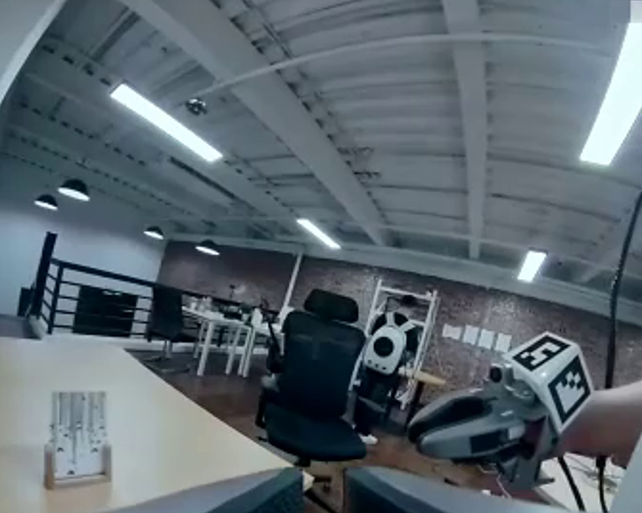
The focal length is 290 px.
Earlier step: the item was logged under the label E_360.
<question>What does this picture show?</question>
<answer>It shows an office-like workspace with a wooden table, a black office chair and a gripper carrying black and white markers.</answer>
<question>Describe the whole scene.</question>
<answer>This is an open indoor workspace with a beamed ceiling, long bright lights and a brick wall at the back. A light wooden table with a small upright object in a stand is on the left, and a black office chair stands in the middle. On the right, an arm reaches in beside a gripper with black and white square markers, and a white and black robot-like figure stands by a frame in the background.</answer>
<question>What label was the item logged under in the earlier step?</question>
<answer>E_360</answer>
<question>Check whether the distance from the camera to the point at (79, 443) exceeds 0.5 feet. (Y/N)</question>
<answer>Y.</answer>
